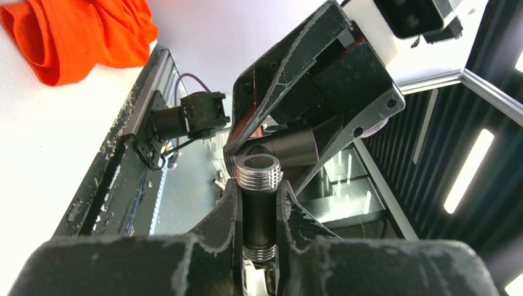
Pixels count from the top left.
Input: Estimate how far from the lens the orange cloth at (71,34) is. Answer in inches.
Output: ~12 in
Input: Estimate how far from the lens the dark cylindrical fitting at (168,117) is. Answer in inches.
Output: ~20 in
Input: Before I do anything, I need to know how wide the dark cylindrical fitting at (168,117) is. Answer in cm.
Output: ~6 cm
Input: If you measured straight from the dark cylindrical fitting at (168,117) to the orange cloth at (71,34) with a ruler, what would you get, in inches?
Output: ~9 in
